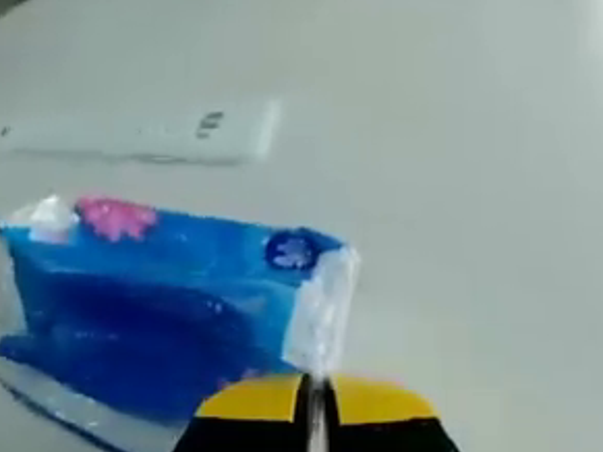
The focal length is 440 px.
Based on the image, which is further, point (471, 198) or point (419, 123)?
point (419, 123)

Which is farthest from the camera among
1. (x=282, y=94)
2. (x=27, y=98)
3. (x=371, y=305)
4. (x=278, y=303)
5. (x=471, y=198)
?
(x=27, y=98)

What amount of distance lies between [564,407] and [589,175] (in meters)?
0.119

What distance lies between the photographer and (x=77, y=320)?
143 millimetres

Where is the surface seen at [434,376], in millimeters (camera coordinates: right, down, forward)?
(43, 50, 134)

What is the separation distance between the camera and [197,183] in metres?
0.216

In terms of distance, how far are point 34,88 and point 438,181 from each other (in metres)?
0.368

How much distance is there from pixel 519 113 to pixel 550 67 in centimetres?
7.0

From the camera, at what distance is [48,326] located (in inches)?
5.80

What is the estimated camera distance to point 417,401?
0.092 m

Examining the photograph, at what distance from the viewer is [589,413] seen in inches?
4.39

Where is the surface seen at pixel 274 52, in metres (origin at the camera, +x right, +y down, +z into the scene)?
(-0.020, -0.127, 0.307)

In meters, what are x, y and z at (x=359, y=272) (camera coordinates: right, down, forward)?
(0.022, 0.018, 0.166)

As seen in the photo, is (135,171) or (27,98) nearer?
(135,171)

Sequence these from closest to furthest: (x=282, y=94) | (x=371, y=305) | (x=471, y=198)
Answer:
(x=371, y=305) → (x=471, y=198) → (x=282, y=94)

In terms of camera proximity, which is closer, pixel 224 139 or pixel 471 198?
pixel 471 198

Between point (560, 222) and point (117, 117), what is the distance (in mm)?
272

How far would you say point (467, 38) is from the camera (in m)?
0.289

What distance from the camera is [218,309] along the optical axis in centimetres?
12.3

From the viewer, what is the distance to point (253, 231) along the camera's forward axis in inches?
5.76

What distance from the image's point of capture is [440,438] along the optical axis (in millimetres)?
77

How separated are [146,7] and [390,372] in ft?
1.626

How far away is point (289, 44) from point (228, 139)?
0.404 ft
